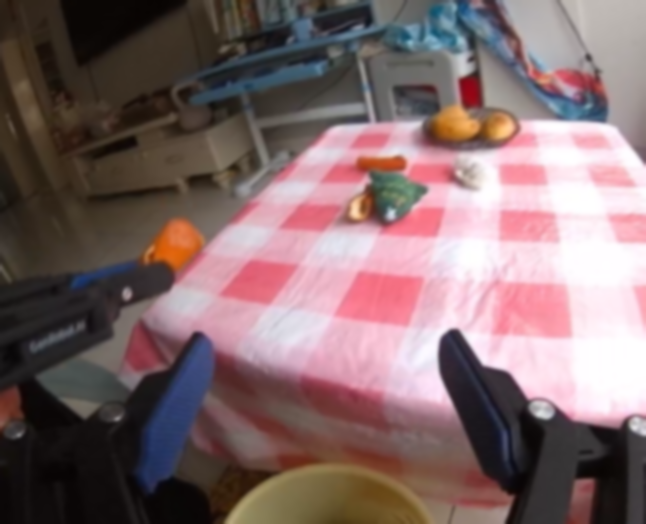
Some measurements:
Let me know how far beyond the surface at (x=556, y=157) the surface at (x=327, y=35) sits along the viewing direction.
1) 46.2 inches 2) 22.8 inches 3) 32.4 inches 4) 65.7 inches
3
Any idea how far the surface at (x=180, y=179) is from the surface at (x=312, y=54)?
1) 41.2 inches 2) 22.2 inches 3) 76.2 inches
1
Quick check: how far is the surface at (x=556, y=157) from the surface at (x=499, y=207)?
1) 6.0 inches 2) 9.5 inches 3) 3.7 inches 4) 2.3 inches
1
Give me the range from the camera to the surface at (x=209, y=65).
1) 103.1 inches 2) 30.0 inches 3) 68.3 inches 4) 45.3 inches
3
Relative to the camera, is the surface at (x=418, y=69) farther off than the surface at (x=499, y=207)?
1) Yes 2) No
1
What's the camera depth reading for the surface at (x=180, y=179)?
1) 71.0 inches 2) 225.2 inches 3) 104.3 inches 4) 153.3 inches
1
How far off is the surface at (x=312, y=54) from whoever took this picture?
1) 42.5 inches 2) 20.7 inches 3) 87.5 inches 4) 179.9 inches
1
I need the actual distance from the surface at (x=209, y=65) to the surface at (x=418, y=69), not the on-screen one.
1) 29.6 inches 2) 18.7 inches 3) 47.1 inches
3
